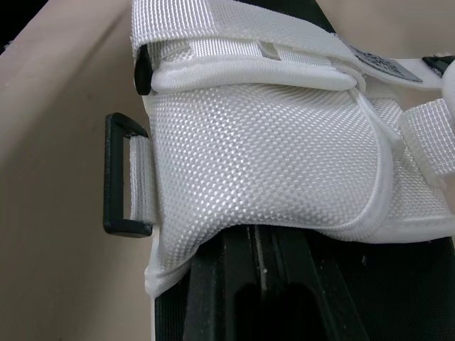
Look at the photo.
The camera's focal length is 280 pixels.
Range to the white strap at (143, 193) in mm? Format: JSON
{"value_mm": 76}

Give an estimate of the overall length of the white strap at (143, 193). I need it in mm. Format: JSON
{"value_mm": 24}

